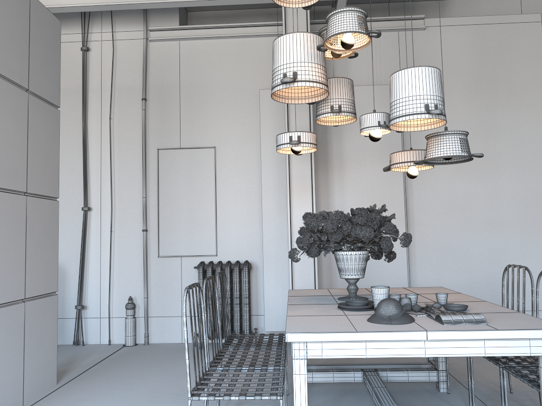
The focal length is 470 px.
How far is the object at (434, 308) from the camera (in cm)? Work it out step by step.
Opposite edges: (422, 308), (442, 306)
Real size: about 10.5 cm
Size in the image = sqrt((442 - 422)^2 + (308 - 306)^2) = 20 px
Distance = focal length * real size / size in the image = 470 * 10.5 / 20 = 246.8 cm
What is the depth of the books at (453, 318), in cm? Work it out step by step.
Opposite edges: (428, 316), (484, 316)
Real size: about 27.5 cm
Size in the image = 484 - 428 = 56 px
Distance = focal length * real size / size in the image = 470 * 27.5 / 56 = 230.8 cm
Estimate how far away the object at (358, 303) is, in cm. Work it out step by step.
Opposite edges: (345, 302), (371, 302)
Real size: about 15.4 cm
Size in the image = 371 - 345 = 26 px
Distance = focal length * real size / size in the image = 470 * 15.4 / 26 = 278.4 cm
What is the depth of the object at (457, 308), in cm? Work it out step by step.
Opposite edges: (442, 306), (467, 308)
Real size: about 13.9 cm
Size in the image = sqrt((467 - 442)^2 + (308 - 306)^2) = 25 px
Distance = focal length * real size / size in the image = 470 * 13.9 / 25 = 261.3 cm
